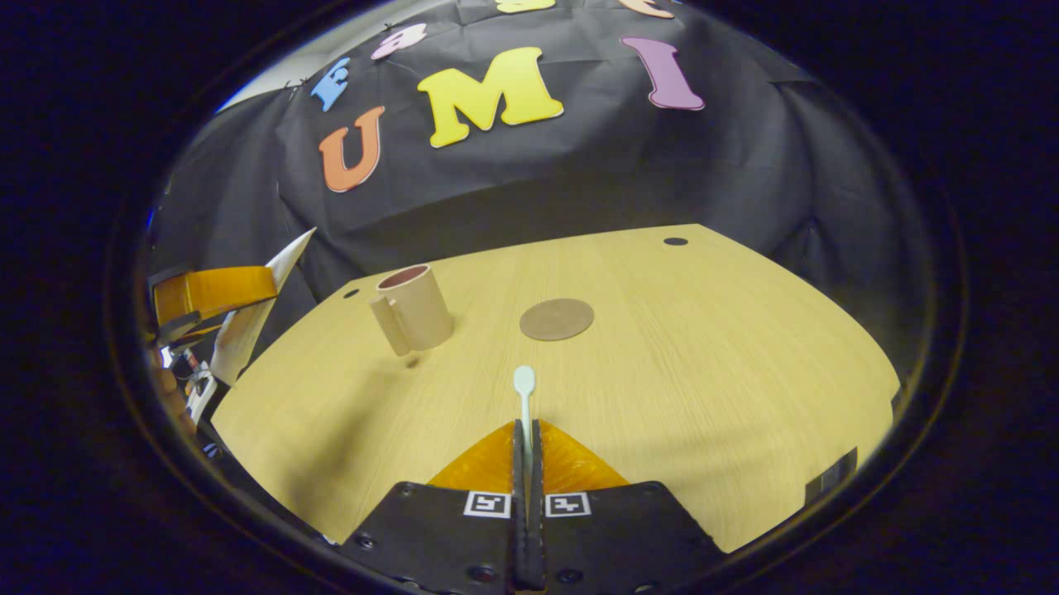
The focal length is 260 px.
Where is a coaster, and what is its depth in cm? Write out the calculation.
Pixel: (555, 318)
Edges: (520, 322), (593, 316)
Apparent size = √((593 - 520)² + (322 - 316)²) = 73 px
Actual size ≈ 8.8 cm
Depth = focal length · actual size / apparent size = 260 · 8.8 / 73 = 31.3 cm
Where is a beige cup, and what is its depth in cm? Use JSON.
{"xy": [412, 309], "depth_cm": 28.1}
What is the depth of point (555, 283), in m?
0.404
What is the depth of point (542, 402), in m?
0.199
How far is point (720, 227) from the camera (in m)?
0.523
